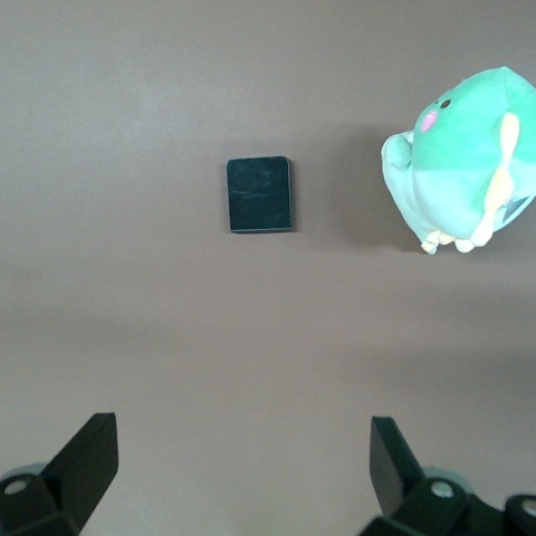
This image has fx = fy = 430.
- After a horizontal flip of the picture, which one should I tell a viewer is the leftmost, the phone or the green plush dinosaur?
- The green plush dinosaur
- If the phone shifted slightly right in the frame, would the horizontal distance between the phone and the green plush dinosaur shrink?
- Yes
- If the gripper always grabs whichever remaining object is closest to the camera, would it grab the phone earlier than the green plush dinosaur?
- No
